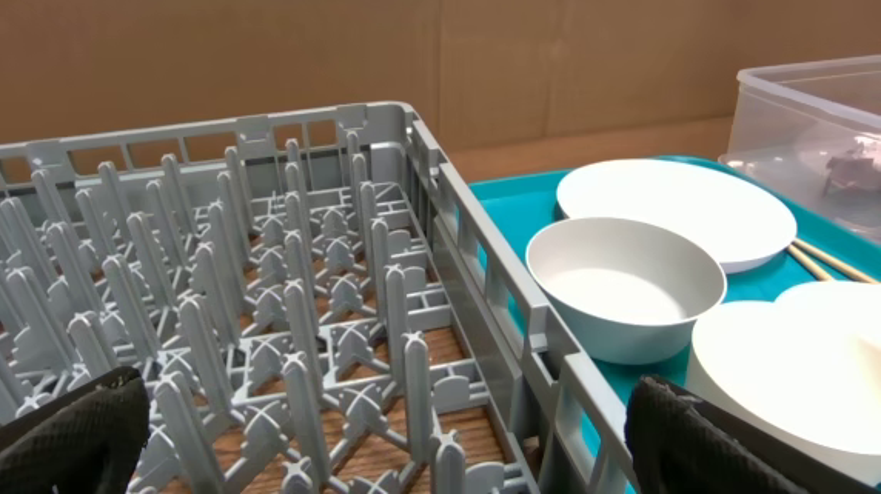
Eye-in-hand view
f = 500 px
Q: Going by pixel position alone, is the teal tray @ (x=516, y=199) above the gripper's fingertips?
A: yes
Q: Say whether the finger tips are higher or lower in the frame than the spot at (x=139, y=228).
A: lower
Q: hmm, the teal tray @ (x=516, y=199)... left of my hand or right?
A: right
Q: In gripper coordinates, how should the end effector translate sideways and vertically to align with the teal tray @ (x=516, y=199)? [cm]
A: 12.8 centimeters to the right, 13.3 centimeters down
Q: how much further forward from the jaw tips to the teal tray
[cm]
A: 39.4 centimeters
